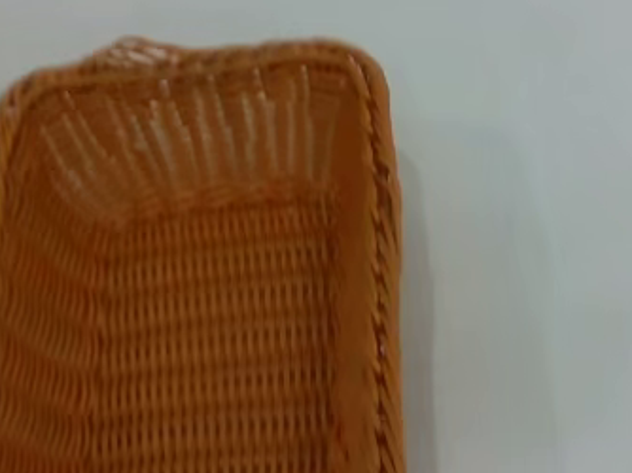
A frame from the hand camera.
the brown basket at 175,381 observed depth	56.1cm
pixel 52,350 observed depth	55.6cm
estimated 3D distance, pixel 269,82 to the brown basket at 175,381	15.5cm
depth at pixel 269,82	57.2cm
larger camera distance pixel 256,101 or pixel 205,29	pixel 205,29
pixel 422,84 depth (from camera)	64.5cm
